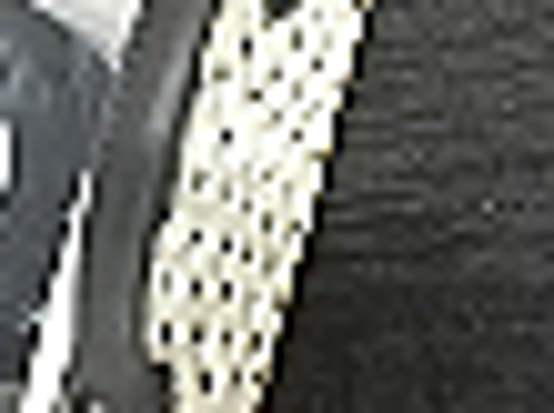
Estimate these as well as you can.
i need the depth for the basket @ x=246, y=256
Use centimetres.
The basket @ x=246, y=256 sits about 29.8 cm away.
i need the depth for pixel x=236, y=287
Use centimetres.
Pixel x=236, y=287 sits about 29.5 cm away.
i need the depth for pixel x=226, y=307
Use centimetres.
Pixel x=226, y=307 sits about 28.8 cm away.
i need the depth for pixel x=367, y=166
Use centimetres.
Pixel x=367, y=166 sits about 36.4 cm away.
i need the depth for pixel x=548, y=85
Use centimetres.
Pixel x=548, y=85 sits about 35.2 cm away.
